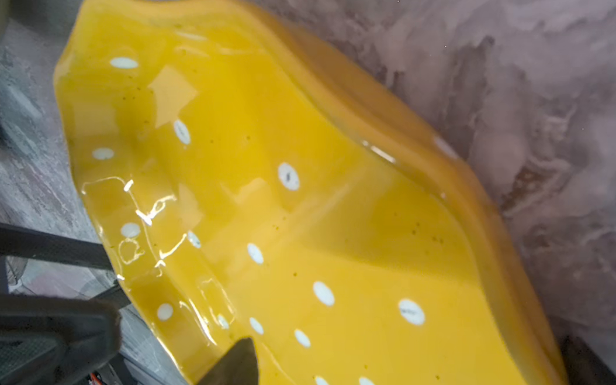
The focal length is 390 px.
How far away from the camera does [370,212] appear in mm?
102

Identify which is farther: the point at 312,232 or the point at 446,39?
the point at 312,232

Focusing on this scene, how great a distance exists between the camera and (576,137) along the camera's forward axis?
64mm

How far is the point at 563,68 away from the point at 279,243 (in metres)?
0.101

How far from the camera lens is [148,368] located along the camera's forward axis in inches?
15.97

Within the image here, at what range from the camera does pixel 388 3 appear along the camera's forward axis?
0.255 ft

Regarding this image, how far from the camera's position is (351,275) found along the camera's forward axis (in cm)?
12.0

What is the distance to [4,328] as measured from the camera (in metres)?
0.144

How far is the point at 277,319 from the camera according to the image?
16.4 centimetres

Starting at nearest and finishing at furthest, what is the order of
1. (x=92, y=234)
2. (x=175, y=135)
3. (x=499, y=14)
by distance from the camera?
(x=499, y=14) < (x=175, y=135) < (x=92, y=234)

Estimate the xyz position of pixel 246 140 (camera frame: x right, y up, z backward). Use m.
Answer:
(-0.016, 0.015, -0.123)

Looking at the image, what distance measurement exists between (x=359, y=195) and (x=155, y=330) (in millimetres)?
141

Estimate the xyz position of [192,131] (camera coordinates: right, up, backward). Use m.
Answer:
(-0.035, 0.019, -0.138)

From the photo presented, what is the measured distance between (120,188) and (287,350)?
0.290 feet

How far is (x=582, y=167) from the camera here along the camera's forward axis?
66mm

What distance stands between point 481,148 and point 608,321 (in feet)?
0.150

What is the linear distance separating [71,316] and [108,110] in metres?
0.060

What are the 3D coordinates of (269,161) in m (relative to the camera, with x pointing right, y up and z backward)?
(-0.010, 0.009, -0.120)

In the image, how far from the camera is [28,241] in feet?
0.699

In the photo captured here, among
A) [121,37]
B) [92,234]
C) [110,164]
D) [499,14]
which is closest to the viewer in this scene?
[499,14]

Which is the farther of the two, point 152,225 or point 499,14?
point 152,225

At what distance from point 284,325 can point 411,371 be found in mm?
57
